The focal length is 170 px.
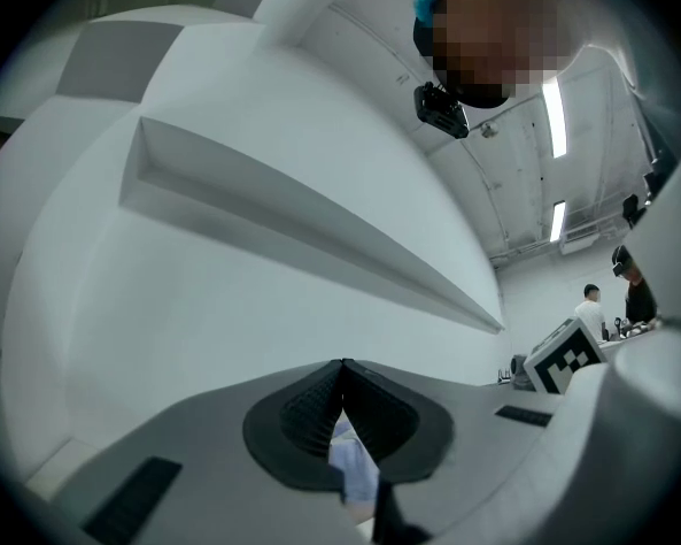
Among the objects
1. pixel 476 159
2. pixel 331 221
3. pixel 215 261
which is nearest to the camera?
pixel 215 261

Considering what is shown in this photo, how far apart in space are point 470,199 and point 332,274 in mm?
2560

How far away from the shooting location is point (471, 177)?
67.56 inches

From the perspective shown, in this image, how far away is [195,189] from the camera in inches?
14.27

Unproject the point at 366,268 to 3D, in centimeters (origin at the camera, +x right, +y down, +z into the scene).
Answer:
(10.7, -1.7, 69.5)

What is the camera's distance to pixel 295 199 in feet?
1.45

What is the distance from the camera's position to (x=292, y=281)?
48.2 cm

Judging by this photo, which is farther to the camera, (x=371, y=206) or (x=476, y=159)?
(x=476, y=159)

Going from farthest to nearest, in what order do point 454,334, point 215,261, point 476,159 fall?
1. point 476,159
2. point 454,334
3. point 215,261

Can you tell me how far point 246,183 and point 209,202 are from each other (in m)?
0.12

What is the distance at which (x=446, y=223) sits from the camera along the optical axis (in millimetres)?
1159

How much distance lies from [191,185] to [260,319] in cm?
41.5

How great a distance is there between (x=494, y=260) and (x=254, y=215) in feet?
15.23

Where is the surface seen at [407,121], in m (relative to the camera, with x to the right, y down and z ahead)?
(0.656, -1.480, 1.321)

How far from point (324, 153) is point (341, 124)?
32.0 cm

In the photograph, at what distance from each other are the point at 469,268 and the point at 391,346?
1.15 metres

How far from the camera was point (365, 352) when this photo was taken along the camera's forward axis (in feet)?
1.88

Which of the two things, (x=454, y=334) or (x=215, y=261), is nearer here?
(x=215, y=261)

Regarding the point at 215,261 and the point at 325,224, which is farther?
the point at 325,224

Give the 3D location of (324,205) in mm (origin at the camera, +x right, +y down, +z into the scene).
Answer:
(-44, -186, 458)

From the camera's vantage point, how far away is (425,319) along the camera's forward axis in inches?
35.40

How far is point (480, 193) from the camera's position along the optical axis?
1.89 meters

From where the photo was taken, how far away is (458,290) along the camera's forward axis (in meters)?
0.98
